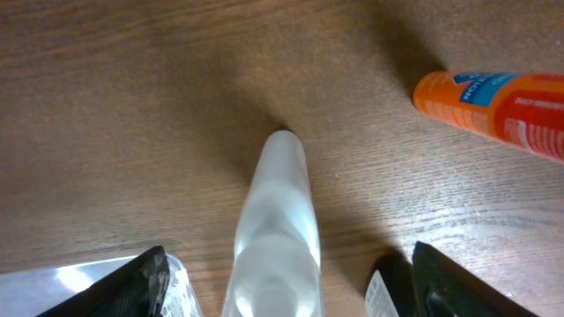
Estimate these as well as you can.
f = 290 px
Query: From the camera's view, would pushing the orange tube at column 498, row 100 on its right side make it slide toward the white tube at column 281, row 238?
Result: yes
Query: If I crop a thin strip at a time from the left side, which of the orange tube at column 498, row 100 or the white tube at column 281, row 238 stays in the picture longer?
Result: the orange tube
